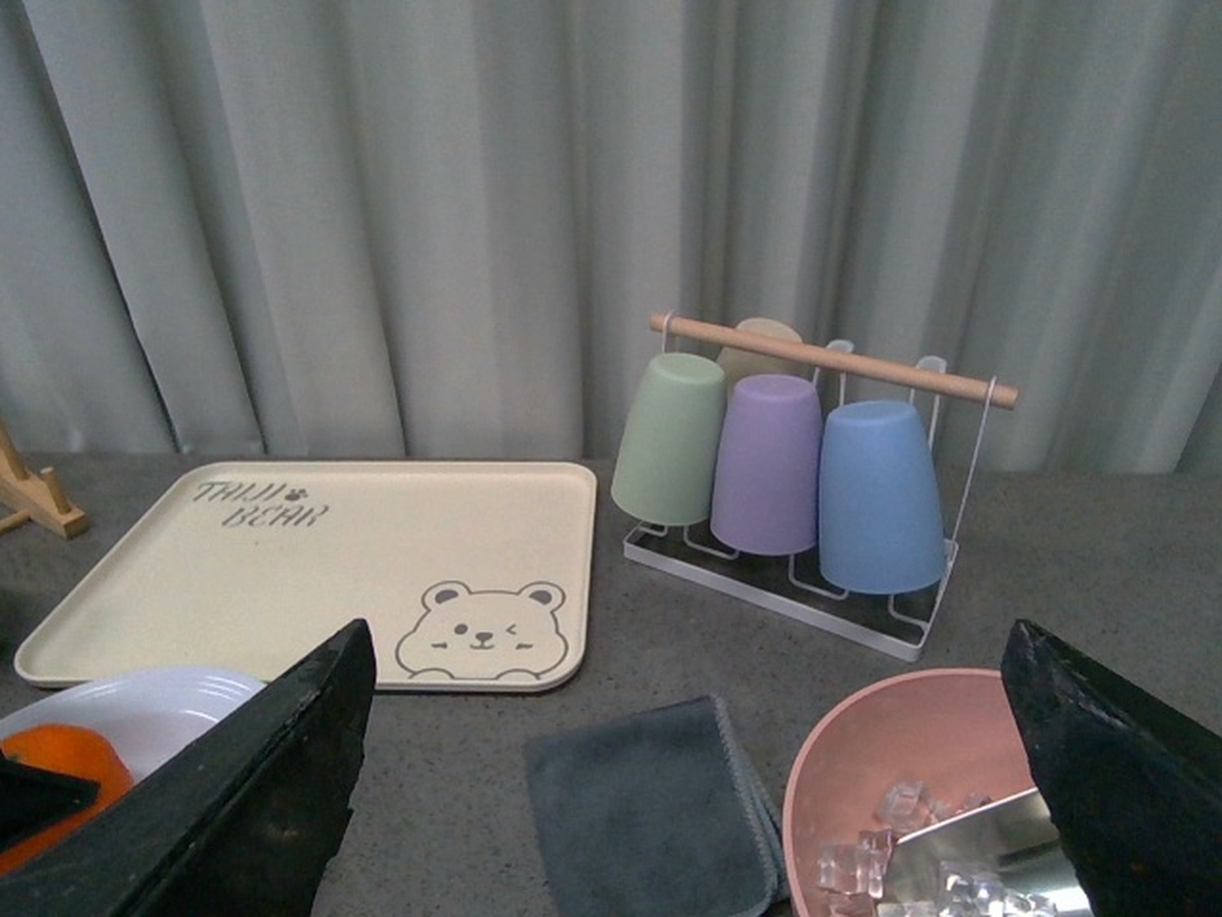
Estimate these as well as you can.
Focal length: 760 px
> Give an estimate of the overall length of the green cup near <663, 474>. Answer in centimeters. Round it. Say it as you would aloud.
twelve centimetres
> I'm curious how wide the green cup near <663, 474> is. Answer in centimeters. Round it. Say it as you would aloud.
seven centimetres
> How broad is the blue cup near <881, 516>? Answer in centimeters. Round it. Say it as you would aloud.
seven centimetres
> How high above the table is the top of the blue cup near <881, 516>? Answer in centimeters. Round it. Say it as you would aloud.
seventeen centimetres
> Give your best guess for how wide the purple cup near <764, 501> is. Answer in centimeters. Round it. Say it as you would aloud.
seven centimetres
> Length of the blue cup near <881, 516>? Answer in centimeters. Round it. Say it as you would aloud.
twelve centimetres
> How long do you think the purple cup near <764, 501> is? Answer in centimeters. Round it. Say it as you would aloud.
twelve centimetres
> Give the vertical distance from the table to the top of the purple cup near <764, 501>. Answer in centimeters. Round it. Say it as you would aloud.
seventeen centimetres
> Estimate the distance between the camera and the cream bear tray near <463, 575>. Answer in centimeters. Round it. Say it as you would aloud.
fifty-nine centimetres
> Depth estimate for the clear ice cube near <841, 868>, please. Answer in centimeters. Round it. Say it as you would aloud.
thirty-four centimetres
